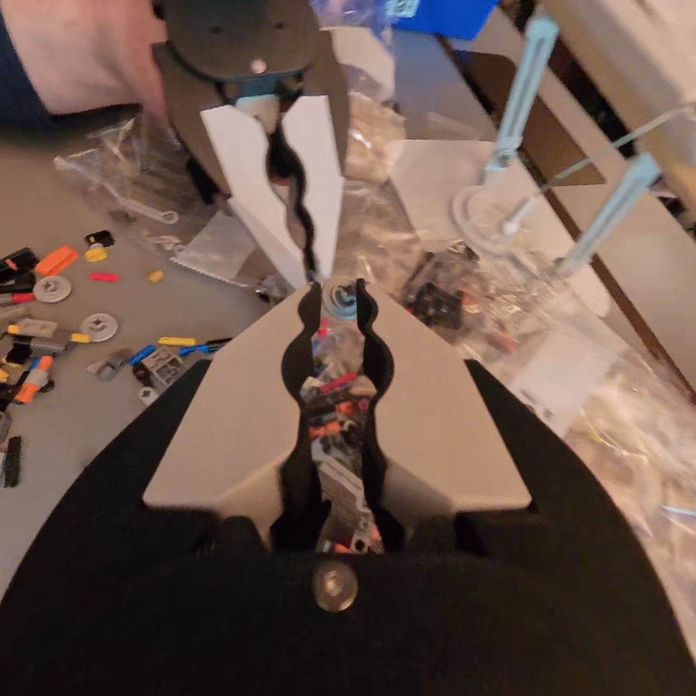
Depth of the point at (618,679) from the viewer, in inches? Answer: Around 1.8 inches.
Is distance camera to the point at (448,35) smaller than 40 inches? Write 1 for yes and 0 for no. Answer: 1
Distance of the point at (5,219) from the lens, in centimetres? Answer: Around 23.5 centimetres.
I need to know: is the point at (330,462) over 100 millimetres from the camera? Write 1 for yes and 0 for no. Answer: 1
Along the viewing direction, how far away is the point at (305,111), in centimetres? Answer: Around 18.1 centimetres.
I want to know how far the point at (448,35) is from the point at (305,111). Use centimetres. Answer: Around 47.9 centimetres.
